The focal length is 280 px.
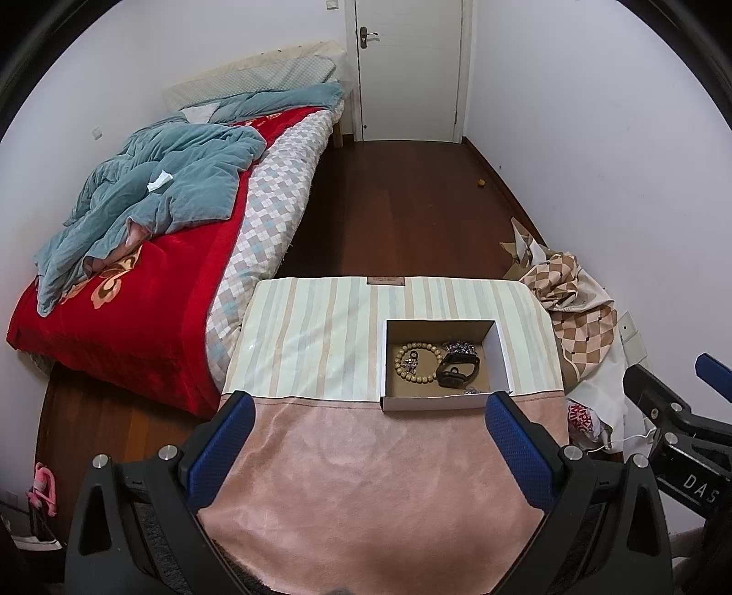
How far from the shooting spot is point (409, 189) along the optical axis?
1545mm

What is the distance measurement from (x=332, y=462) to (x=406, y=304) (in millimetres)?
298

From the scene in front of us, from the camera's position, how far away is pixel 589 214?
0.78 meters

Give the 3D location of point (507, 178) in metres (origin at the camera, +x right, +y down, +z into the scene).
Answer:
(0.851, -0.817, 1.437)

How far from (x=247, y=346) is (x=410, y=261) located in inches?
34.46

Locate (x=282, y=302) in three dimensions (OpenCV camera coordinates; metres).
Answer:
(-0.166, -0.016, 0.519)

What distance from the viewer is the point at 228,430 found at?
0.08 meters

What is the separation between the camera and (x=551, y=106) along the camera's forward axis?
0.80 meters

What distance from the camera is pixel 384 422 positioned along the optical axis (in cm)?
38.6

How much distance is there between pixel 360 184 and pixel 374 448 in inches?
61.52

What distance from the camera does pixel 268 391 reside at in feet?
1.36

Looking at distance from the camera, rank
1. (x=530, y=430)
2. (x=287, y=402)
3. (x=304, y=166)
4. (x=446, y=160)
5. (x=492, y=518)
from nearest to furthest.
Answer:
1. (x=530, y=430)
2. (x=492, y=518)
3. (x=287, y=402)
4. (x=304, y=166)
5. (x=446, y=160)

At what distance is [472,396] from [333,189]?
1534 mm

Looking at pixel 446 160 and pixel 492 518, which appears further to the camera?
pixel 446 160

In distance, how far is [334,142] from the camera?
1.97m

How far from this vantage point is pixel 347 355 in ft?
1.48

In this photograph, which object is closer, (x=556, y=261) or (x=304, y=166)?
(x=556, y=261)

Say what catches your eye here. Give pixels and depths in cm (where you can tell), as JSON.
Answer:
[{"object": "tan beaded bracelet", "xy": [414, 363]}, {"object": "silver chain", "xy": [460, 348]}, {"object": "black smartwatch", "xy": [457, 371], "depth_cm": 42.4}, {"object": "open white cardboard box", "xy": [438, 402], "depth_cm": 35.6}]
